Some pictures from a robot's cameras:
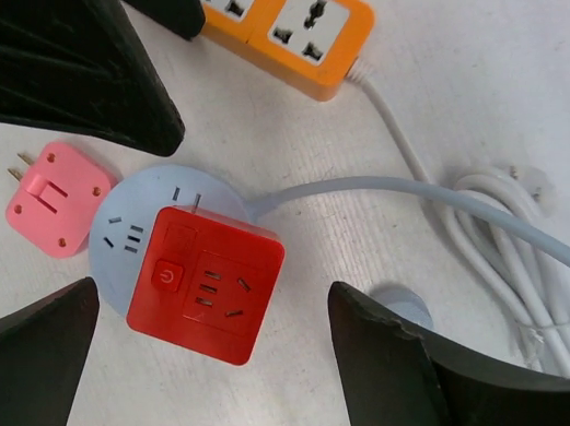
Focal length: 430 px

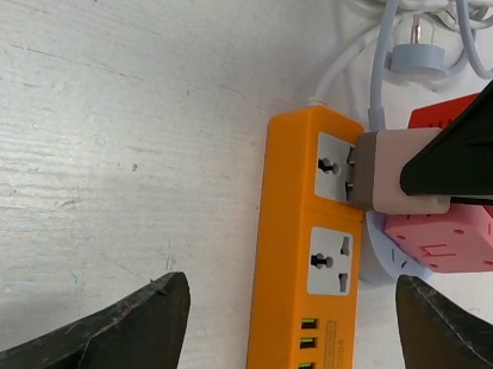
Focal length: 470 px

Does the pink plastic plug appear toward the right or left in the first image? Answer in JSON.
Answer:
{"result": "left"}
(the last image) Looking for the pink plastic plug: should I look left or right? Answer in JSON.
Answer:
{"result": "right"}
